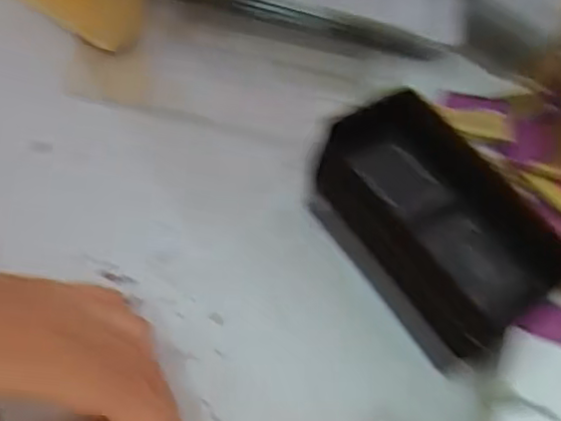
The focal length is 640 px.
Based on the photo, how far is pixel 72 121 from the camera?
1.077ft

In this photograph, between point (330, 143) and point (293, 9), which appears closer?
point (330, 143)

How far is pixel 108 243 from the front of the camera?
294mm

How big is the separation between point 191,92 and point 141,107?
1.10 inches

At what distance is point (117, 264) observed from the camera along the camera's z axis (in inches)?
11.32

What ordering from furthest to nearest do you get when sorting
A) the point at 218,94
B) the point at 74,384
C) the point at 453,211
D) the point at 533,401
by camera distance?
the point at 218,94 > the point at 453,211 > the point at 533,401 > the point at 74,384

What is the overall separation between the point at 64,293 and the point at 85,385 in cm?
5.0

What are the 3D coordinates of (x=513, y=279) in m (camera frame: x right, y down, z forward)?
(0.099, 0.029, 0.270)

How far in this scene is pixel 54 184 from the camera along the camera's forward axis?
1.018ft

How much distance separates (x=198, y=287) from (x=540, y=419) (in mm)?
152

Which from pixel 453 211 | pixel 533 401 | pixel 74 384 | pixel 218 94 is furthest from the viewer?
pixel 218 94

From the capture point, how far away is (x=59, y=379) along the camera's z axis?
0.659ft

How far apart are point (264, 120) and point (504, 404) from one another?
17.8 centimetres

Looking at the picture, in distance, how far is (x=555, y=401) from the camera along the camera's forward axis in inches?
10.17

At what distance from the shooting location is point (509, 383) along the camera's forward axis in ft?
0.859

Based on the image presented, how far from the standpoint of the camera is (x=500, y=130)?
354 millimetres

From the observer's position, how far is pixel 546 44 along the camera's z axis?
38.0cm

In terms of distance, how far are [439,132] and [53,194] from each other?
18.4 cm

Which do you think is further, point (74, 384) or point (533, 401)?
point (533, 401)

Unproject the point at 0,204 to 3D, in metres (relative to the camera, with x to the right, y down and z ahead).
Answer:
(-0.129, -0.003, 0.298)

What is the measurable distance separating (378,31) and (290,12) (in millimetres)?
53

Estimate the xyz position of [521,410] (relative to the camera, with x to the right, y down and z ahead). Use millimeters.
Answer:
(97, 80, 257)

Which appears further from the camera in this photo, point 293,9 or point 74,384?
point 293,9
